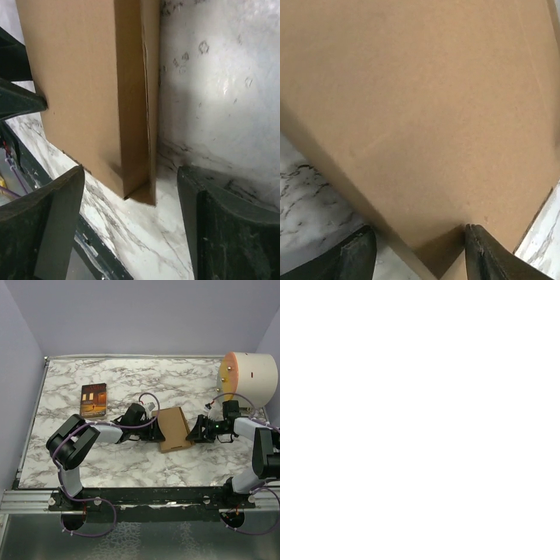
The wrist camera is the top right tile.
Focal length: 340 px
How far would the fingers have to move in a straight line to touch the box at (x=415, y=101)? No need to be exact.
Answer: Roughly 60 mm.
